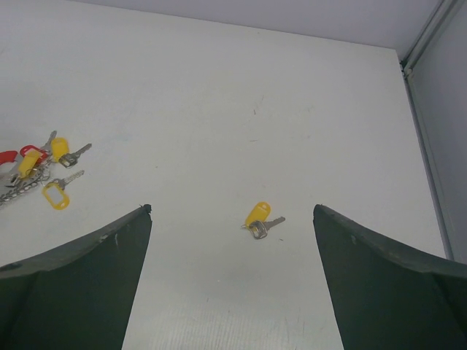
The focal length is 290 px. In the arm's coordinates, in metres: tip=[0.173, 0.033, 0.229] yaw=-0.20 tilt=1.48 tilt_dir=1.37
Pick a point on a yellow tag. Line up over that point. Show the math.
Yellow tag: pixel (52, 192)
Going straight down, the gripper lands at: (223, 300)
Offset right in the picture: about -0.241 m
Offset up in the picture: about 0.137 m
Picture right, in the arm's axes = (cos(yaw), sin(yaw)) = (cos(-0.20), sin(-0.20)) = (0.980, -0.199)
Picture up, in the arm's axes = (-sin(yaw), cos(yaw)) = (0.199, 0.980)
Move = offset right * picture right + offset up * picture up = -0.241 * (0.980, -0.199) + 0.137 * (0.199, 0.980) = (-0.209, 0.182) m
Target = tip + move = (0.173, 0.033) + (-0.209, 0.182) = (-0.036, 0.215) m
Length of the move = sqrt((-0.209)^2 + 0.182^2) = 0.277 m
Lined up before moving (within 0.02 m)? 0.277 >= 0.02, so no
